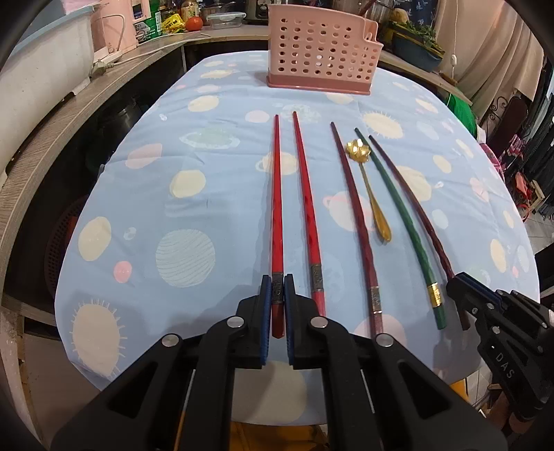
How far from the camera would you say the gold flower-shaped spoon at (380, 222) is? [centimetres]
approximately 16.6 centimetres

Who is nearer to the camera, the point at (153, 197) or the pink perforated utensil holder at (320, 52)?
the point at (153, 197)

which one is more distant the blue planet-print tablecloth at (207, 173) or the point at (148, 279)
the blue planet-print tablecloth at (207, 173)

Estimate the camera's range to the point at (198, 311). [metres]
approximately 0.127 metres

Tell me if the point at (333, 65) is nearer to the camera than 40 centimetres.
yep

